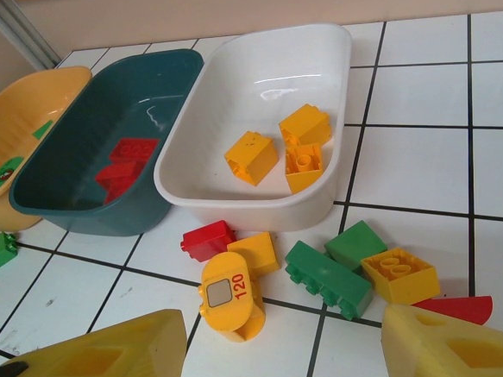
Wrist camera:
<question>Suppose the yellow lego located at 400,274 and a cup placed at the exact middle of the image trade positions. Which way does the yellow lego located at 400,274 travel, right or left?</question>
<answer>Left.</answer>
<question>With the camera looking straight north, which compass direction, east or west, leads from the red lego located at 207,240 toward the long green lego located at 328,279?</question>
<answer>East.</answer>
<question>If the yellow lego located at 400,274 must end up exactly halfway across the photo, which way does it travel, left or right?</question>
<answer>Left.</answer>
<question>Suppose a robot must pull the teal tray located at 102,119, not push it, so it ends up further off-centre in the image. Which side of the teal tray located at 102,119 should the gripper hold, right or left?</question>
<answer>Left.</answer>
